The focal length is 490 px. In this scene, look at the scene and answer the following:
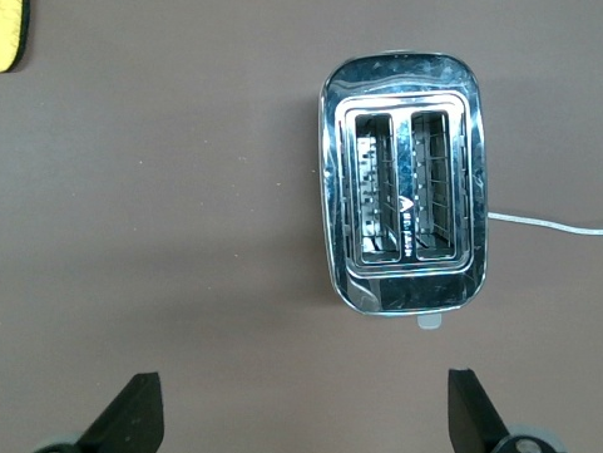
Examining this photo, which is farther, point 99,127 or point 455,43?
point 99,127

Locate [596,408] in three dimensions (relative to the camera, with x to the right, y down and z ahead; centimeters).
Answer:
(40.1, 24.8, 64.0)

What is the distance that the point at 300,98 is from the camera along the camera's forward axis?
0.620 meters

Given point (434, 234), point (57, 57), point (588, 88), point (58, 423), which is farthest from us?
point (58, 423)

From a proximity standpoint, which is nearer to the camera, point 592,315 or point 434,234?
point 434,234

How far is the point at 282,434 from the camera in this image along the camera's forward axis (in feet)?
2.228

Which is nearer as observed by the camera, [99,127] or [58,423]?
[99,127]

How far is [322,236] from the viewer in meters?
0.640

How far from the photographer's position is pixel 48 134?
0.647 m

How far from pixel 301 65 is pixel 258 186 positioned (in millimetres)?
164

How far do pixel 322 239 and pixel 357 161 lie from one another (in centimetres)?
21.0

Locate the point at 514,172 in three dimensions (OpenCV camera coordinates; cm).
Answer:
(27.8, -7.0, 60.9)

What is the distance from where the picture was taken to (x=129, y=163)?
64.5 centimetres

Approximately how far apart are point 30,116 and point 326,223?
442 mm

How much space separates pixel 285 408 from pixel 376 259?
0.317m

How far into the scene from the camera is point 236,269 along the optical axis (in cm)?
65.4

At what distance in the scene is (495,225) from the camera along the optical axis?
620 millimetres

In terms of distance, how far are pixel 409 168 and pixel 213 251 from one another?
0.313m

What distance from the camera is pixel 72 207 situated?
65.5cm

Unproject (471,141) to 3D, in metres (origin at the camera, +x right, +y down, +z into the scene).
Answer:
(0.158, -0.079, 0.435)

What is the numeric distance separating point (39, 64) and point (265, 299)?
422 millimetres

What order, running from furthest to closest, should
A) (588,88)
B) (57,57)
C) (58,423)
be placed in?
(58,423) > (57,57) > (588,88)

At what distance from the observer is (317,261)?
645mm
